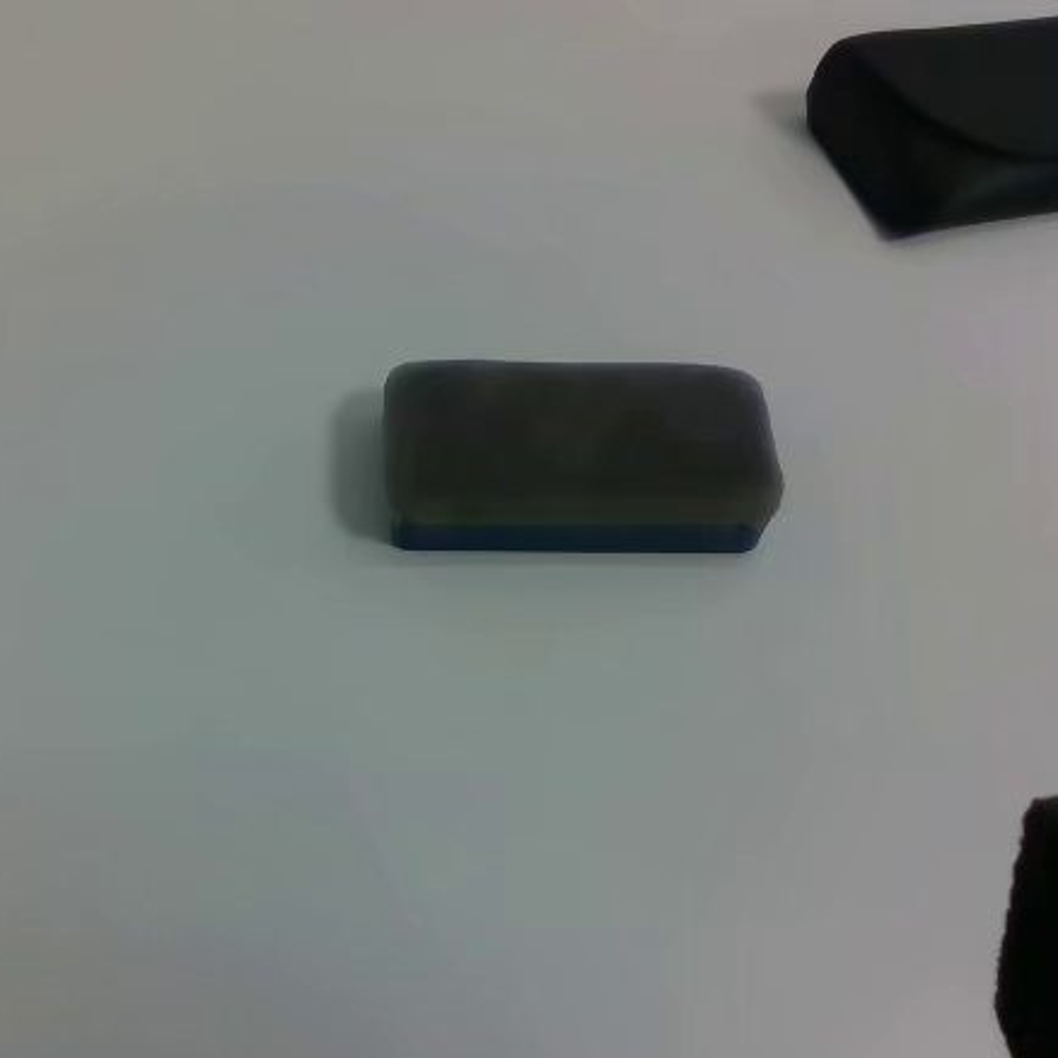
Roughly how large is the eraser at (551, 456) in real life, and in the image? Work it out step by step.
Physical span ≈ 11.1 cm
Edges: (384, 454), (775, 460)
Apparent span = √((775 - 384)² + (460 - 454)²) = 391 px
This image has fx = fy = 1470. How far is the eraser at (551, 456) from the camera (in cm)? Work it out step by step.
Distance from the camera = focal length × physical span / apparent span = 1470 × 11.1 / 391 = 41.7 cm
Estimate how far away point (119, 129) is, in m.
0.517
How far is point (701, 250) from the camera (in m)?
0.495
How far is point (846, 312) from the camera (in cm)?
48.2
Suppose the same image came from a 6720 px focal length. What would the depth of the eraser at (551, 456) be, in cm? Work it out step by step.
Distance from the camera = focal length × physical span / apparent span = 6720 × 11.1 / 391 = 190.8 cm
